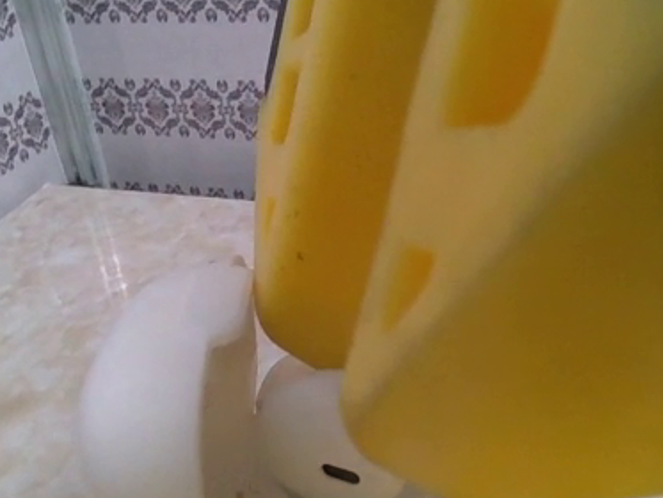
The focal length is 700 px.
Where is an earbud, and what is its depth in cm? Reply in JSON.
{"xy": [304, 447], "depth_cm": 6.9}
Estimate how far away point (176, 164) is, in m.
0.854
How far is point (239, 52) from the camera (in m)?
0.751
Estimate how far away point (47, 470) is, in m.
0.447
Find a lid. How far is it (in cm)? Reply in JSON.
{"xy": [166, 411], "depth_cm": 6.2}
